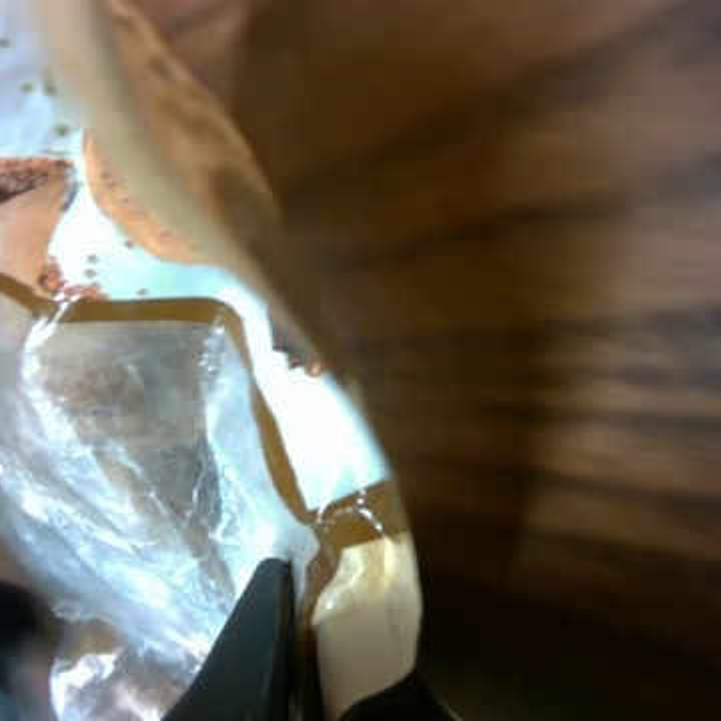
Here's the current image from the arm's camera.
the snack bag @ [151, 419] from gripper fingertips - 39 millimetres
